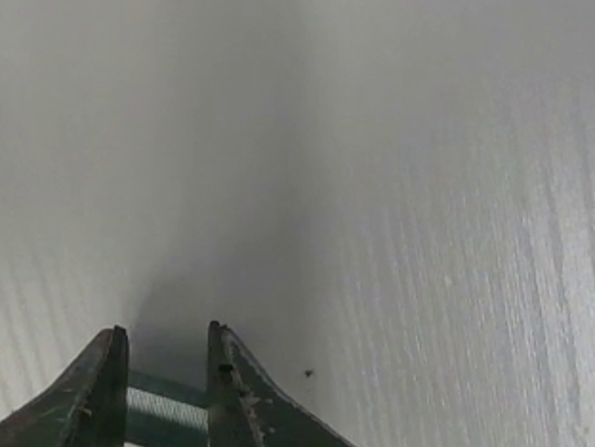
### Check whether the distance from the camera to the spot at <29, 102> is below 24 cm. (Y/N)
Y

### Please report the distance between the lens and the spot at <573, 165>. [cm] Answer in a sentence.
Measured from the camera, the spot at <573, 165> is 13 cm away.

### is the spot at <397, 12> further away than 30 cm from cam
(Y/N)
N

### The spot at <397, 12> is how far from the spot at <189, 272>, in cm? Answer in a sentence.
The straight-line distance between the spot at <189, 272> and the spot at <397, 12> is 6 cm.

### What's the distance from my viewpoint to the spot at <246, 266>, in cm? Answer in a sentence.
In this image, the depth of the spot at <246, 266> is roughly 14 cm.

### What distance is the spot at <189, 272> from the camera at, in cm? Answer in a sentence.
From where the picture was taken, the spot at <189, 272> is about 14 cm away.

